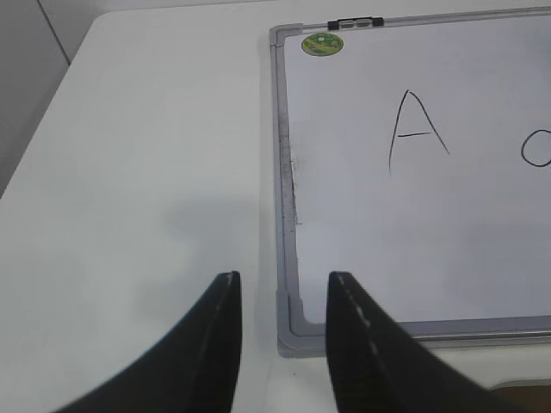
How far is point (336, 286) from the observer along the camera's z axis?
0.107m

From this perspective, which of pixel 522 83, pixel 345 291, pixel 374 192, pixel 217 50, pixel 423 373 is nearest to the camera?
pixel 423 373

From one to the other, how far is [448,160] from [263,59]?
28.2 cm

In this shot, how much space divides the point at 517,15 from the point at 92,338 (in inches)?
25.40

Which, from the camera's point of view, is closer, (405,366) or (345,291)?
(405,366)

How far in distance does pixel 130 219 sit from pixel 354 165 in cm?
22.8

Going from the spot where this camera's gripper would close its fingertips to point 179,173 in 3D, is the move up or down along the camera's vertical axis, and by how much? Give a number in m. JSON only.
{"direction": "up", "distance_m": 0.056}

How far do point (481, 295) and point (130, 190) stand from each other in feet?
1.107

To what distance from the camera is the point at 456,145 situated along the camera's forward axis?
0.435 meters

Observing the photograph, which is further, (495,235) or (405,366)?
(495,235)

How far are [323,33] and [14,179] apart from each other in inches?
16.89

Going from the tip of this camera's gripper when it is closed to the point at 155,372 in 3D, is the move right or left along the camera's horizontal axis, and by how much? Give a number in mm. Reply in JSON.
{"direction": "left", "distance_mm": 23}

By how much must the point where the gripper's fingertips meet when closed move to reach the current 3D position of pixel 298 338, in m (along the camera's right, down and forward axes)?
(0.014, 0.073, 0.194)

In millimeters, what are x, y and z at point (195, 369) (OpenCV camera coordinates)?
(-13, 30, 72)

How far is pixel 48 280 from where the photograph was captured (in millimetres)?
376

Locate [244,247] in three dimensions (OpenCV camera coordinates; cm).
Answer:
(-2.8, 5.0, 38.2)

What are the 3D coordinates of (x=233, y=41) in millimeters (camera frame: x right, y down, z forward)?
(-60, -216, 610)

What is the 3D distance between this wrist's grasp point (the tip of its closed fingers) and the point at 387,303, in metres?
0.233

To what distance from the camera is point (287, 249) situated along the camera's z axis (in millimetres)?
372

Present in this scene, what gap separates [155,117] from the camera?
51.3 cm

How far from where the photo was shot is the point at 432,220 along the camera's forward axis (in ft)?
1.240

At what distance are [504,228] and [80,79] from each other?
1.767ft

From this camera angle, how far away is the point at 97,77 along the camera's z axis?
1.897ft

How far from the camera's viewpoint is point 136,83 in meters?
0.561

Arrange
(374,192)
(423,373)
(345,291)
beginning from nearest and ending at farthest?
(423,373), (345,291), (374,192)

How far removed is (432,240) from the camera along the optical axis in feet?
1.195
